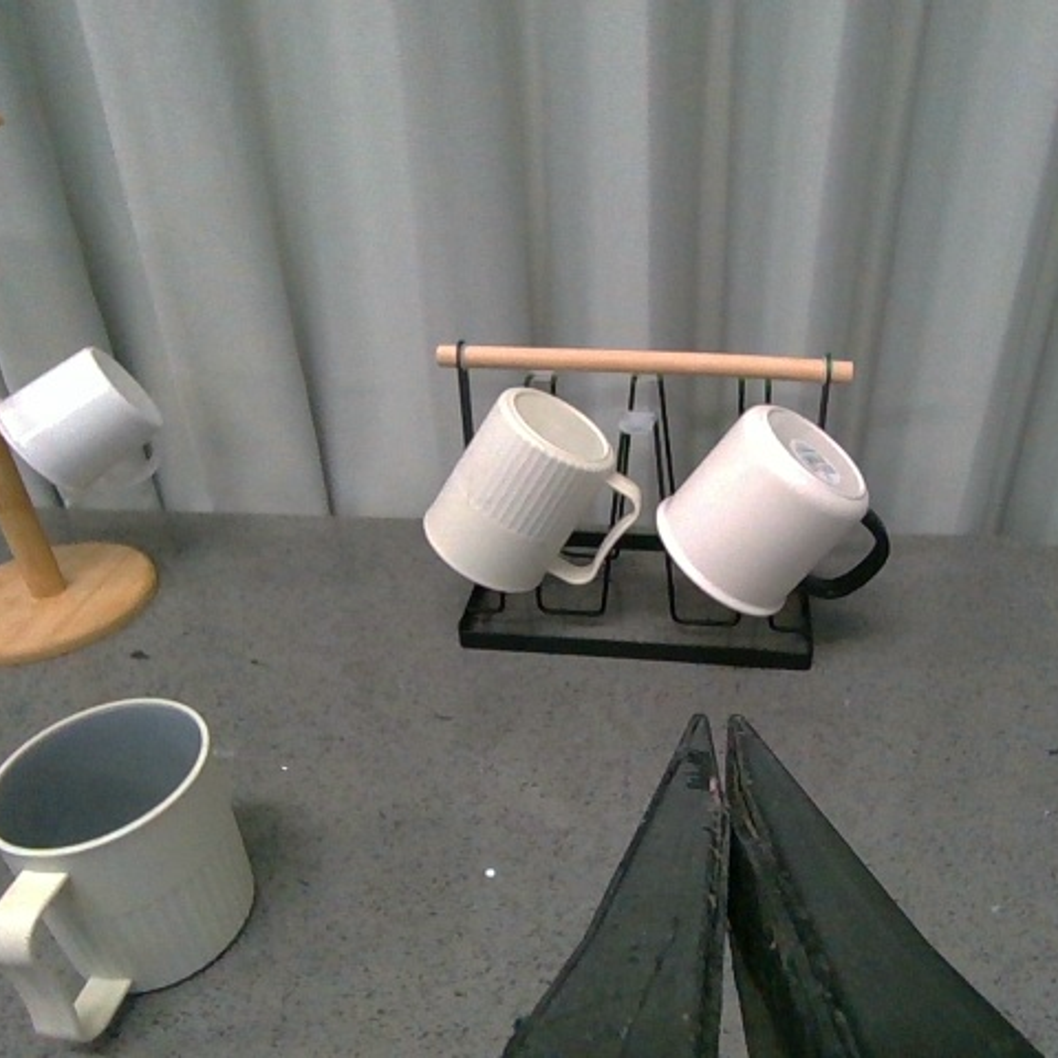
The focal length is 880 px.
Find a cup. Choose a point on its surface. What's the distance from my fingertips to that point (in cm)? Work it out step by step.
Where the fingertips would meet: at (692, 737), depth ≈ 10.0 cm
Cup: at (124, 898), depth ≈ 33.0 cm
Ahead = object depth − fingertip depth = 33.0 − 10.0 = 23.0 cm
Right of the fingertips ≈ -19.7 cm
Down from the fingertips ≈ 11.4 cm
Straight-line distance = √(ahead² + right² + down²) = √(23.0² + (-19.7)² + 11.4²) = 32.4 cm
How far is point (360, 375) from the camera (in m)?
0.664
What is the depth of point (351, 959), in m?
0.379
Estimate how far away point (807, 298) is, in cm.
61.2
